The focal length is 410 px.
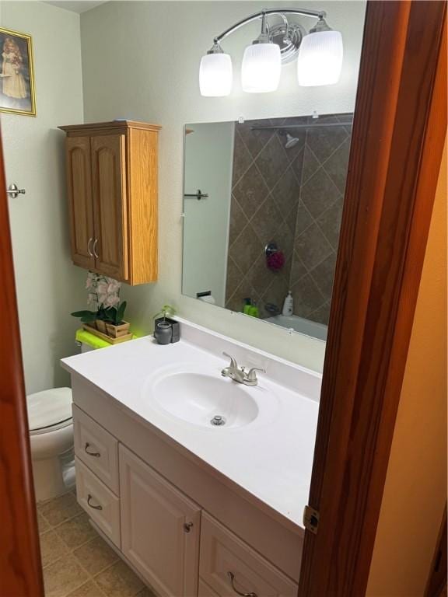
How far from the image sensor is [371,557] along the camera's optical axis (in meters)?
0.78

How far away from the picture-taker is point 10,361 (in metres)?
0.36

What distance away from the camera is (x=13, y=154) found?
202 cm

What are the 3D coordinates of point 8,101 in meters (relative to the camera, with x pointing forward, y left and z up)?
(1.95, 1.03, 0.95)

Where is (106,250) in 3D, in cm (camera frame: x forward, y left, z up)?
(194, 56, 23)

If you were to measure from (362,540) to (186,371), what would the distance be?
940 mm

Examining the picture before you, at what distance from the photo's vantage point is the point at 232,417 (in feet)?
4.78

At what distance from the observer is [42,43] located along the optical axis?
2.00m

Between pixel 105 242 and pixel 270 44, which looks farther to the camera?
pixel 105 242

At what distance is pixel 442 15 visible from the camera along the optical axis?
1.68 ft

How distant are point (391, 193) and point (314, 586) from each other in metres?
0.75

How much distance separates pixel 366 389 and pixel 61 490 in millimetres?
1959

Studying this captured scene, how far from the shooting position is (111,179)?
1.80 metres

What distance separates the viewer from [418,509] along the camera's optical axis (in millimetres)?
1003

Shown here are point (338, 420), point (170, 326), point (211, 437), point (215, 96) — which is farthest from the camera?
point (170, 326)

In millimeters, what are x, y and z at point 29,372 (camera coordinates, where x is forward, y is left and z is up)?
(2293, 1097, -420)

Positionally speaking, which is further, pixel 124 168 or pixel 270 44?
pixel 124 168

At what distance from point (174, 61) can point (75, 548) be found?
6.96 ft

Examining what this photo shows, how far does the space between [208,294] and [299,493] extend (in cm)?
97

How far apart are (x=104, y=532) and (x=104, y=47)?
7.22 ft

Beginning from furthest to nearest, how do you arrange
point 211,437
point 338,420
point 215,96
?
1. point 215,96
2. point 211,437
3. point 338,420

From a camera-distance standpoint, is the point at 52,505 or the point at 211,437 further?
the point at 52,505

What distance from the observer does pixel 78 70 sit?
7.02 ft
